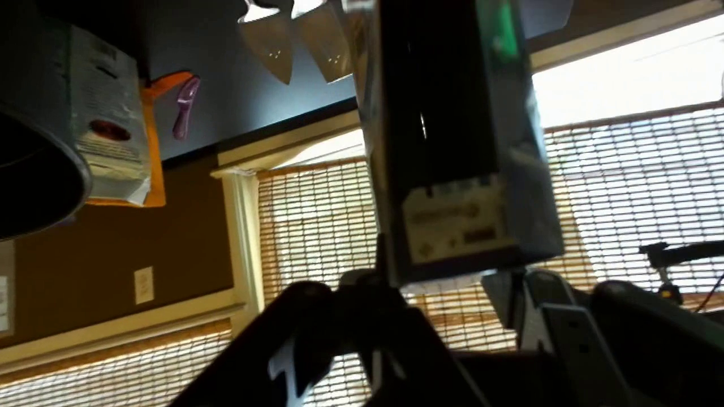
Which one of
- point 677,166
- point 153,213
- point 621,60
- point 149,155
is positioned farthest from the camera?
point 153,213

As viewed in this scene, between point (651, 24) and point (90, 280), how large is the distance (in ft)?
4.89

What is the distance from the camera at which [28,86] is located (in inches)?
8.03

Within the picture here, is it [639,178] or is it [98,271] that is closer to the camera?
[639,178]

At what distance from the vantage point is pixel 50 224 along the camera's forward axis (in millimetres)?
304

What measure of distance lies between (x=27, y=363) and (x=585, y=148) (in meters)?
1.65

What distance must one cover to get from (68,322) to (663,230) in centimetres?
159.6

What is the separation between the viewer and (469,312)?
1038mm

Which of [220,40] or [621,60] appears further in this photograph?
[621,60]

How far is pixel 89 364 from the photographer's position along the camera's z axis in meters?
1.24

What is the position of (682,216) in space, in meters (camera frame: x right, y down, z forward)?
(0.732, 0.026, 0.960)

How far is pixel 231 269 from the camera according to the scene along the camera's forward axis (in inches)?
44.38

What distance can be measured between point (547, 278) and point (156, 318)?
123.7 cm

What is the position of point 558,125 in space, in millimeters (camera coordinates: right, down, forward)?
(484, -202, 1042)

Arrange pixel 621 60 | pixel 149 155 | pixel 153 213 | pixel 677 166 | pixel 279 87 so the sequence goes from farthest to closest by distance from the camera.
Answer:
pixel 153 213
pixel 677 166
pixel 621 60
pixel 279 87
pixel 149 155

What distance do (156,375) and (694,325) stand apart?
1.36m

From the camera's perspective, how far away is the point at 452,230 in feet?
0.34

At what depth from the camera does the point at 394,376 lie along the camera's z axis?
8.7 cm

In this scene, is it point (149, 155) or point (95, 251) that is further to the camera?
point (95, 251)

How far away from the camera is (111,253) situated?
120.1cm

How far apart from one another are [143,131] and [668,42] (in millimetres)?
907

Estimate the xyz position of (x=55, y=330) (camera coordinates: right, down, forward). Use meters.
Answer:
(-0.903, 0.364, 1.209)

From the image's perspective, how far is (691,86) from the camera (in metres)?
0.96
